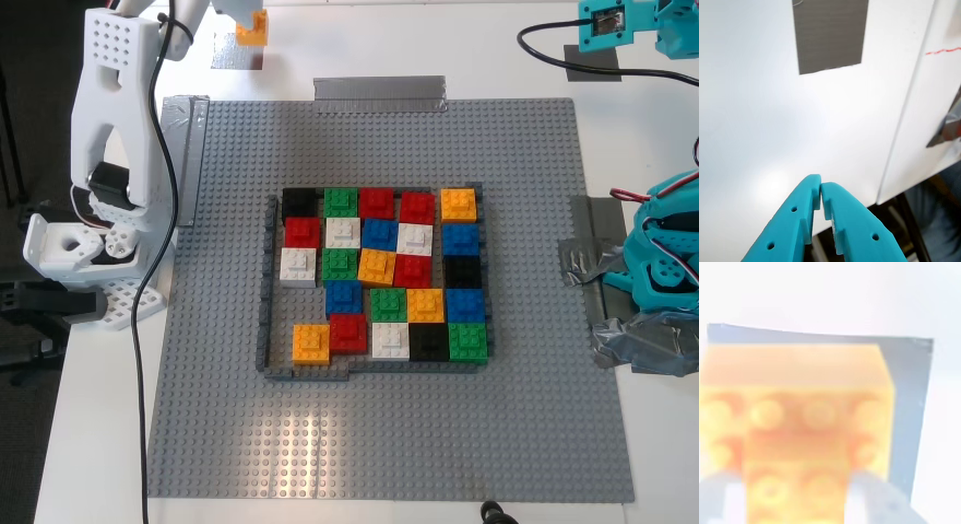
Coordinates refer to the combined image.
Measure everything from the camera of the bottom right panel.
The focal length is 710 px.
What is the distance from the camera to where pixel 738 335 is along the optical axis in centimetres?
16.0

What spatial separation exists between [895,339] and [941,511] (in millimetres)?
48

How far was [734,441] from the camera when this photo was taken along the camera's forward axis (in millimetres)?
118

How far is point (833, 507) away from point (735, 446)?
0.77 inches

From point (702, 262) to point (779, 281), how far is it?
0.058 feet

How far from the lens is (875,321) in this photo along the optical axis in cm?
15.6

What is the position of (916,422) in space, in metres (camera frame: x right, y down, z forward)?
(0.021, 0.007, 0.166)

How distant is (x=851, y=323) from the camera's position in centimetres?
15.7

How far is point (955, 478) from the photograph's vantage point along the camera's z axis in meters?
0.172

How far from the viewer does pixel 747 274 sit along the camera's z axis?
0.153 metres

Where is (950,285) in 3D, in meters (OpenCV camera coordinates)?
(0.026, -0.023, 0.151)

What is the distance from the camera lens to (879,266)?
0.150 m

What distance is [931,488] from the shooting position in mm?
173
